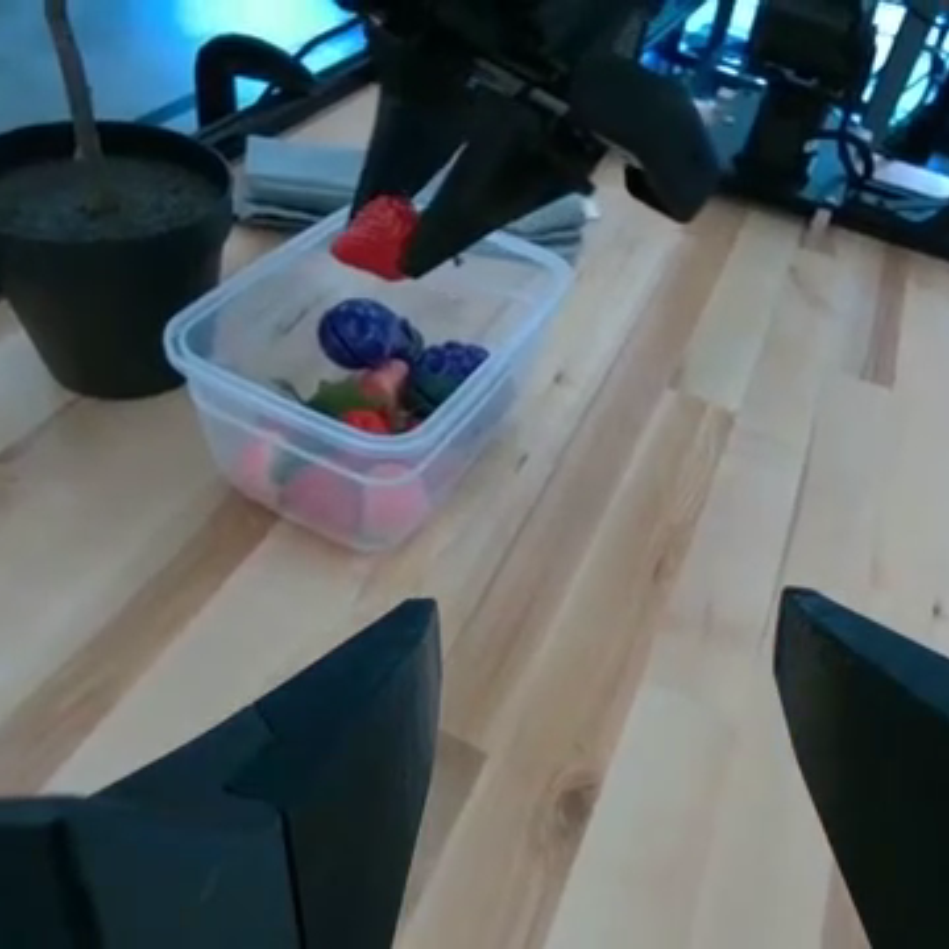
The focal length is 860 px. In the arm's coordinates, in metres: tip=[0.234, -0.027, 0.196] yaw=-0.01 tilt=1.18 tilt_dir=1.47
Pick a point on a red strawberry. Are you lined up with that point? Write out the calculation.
Red strawberry: pixel (375, 238)
Going straight down, the gripper lands: below the image
Gap right in the image ≈ -0.053 m
Gap up in the image ≈ 0.238 m
Image right, in the arm's axes = (cos(yaw), sin(yaw)) = (cos(-0.01), sin(-0.01)) = (1.000, -0.010)
Image up, in the arm's axes = (-sin(yaw), cos(yaw)) = (0.010, 1.000)
Move = gap right · image right + gap up · image up = -0.053 · (1.000, -0.010) + 0.238 · (0.010, 1.000) = (-0.051, 0.239) m
New position = tip + move = (0.234, -0.027) + (-0.051, 0.239) = (0.183, 0.212) m
Distance to move = √((-0.051)² + 0.239²) = 0.244 m
Lined up (within 0.02 m)? 0.244 ≥ 0.02, so no
